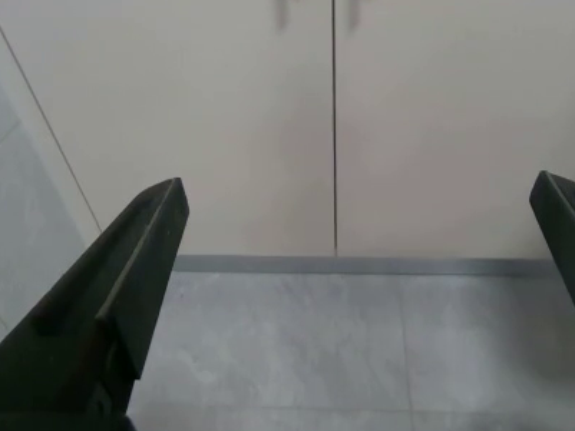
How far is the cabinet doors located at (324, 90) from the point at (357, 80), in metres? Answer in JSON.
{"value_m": 0.042}
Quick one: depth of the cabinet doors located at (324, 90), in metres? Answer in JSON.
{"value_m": 0.572}
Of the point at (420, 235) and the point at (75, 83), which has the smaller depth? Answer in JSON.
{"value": "point at (75, 83)"}
